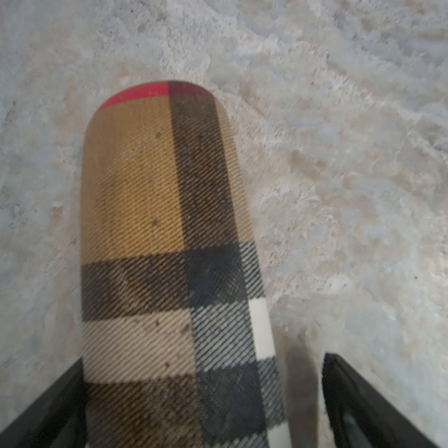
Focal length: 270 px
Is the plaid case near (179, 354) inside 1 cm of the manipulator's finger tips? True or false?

False.

